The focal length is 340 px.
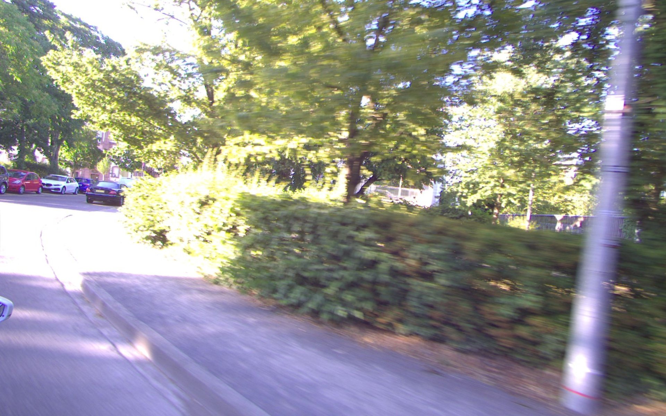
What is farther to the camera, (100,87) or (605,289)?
(100,87)

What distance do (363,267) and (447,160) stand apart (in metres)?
3.32

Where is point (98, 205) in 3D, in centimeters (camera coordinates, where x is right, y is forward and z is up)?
(-1382, 2002, 66)

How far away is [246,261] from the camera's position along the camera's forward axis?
227 inches

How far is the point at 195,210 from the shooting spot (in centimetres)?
621

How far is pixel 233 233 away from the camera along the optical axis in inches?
225

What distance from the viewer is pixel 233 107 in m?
3.33

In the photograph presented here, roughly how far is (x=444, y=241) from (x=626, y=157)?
5.15 feet

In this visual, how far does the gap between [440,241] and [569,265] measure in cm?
112

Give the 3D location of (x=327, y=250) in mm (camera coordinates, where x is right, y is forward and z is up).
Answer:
(-79, 3943, -362)

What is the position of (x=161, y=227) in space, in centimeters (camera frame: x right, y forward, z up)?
(-359, 708, -20)

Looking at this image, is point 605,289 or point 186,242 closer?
point 605,289

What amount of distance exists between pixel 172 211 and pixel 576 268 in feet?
21.6

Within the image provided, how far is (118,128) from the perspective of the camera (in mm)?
8981

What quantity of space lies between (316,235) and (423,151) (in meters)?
3.05

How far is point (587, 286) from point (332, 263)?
252cm

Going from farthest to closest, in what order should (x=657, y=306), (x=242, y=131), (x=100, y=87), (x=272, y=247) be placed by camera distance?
(x=100, y=87)
(x=272, y=247)
(x=242, y=131)
(x=657, y=306)

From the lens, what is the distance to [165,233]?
720 centimetres

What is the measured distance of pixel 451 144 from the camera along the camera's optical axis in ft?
19.6

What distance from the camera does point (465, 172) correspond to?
19.6 m

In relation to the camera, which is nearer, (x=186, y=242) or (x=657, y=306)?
(x=657, y=306)

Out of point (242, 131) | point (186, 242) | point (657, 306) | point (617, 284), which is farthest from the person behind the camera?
point (186, 242)

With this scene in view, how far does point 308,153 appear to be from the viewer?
6082mm
